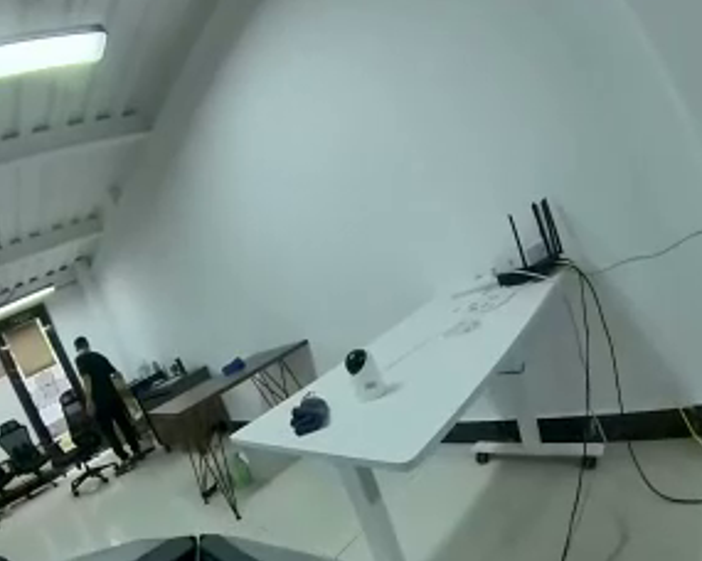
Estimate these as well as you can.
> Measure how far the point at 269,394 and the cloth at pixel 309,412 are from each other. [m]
2.02
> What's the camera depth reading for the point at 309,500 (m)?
1.71
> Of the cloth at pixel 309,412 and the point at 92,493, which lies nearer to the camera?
cloth at pixel 309,412
